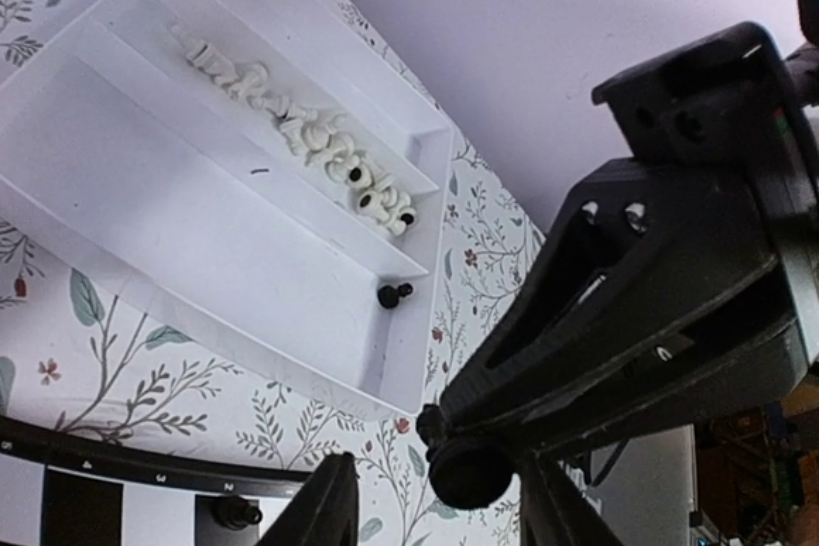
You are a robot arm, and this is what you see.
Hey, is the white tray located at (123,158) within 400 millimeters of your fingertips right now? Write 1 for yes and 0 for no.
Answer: 1
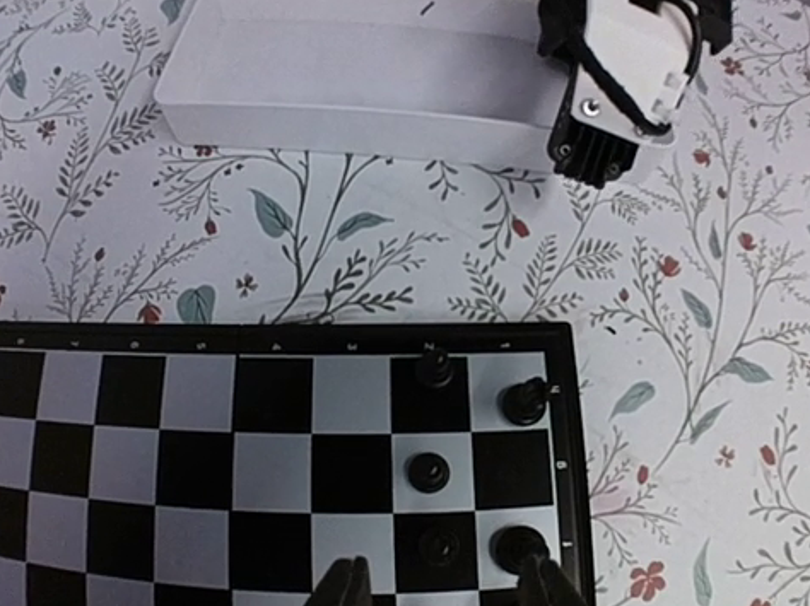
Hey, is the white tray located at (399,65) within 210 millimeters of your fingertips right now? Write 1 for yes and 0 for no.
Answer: 0
